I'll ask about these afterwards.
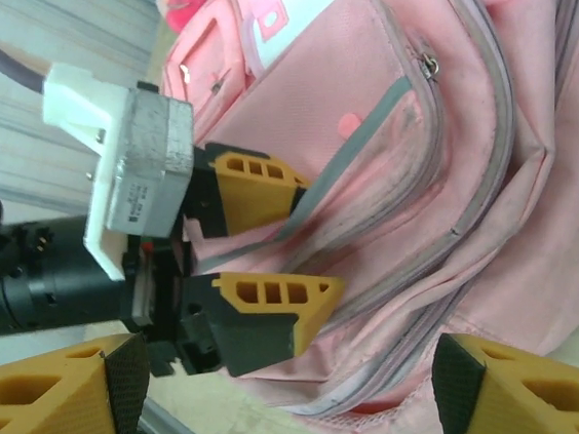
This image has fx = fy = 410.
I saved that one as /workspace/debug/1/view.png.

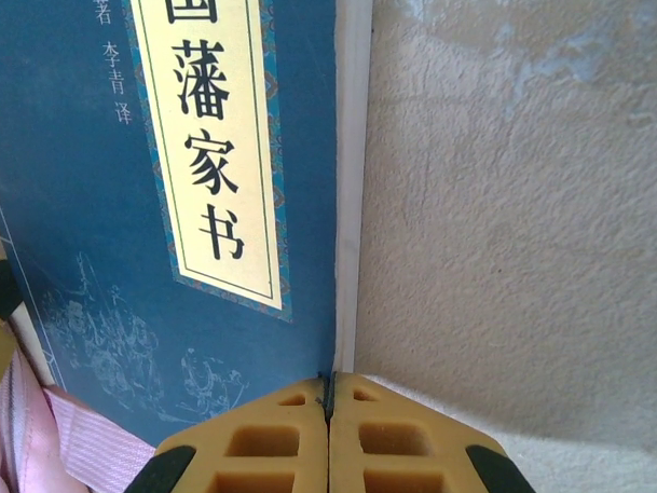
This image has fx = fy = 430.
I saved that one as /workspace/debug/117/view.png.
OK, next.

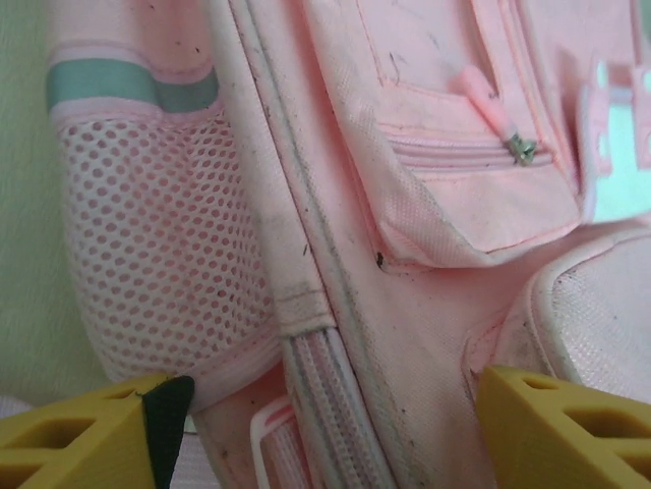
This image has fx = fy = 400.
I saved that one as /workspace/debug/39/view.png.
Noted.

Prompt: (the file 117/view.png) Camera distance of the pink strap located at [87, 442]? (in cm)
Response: 18 cm.

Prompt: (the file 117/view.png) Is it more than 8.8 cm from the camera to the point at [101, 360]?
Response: Yes.

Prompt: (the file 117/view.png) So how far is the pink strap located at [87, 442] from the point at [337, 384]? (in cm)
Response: 15 cm.

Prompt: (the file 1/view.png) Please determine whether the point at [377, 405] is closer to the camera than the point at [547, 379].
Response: No.

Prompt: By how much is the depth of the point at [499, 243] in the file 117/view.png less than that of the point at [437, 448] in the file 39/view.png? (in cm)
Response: 2 cm.

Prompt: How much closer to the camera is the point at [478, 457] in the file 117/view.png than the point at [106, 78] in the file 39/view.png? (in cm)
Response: 3 cm.

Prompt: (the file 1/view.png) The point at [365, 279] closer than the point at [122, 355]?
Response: No.

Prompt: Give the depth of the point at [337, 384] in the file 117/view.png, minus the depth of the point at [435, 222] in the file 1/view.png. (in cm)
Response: -10 cm.

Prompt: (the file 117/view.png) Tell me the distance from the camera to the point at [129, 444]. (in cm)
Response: 16 cm.

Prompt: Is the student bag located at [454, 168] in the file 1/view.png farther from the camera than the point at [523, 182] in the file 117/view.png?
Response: Yes.

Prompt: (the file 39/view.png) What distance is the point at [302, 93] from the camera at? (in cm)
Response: 9 cm.

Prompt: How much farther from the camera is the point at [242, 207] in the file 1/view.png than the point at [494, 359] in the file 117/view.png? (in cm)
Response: 16 cm.

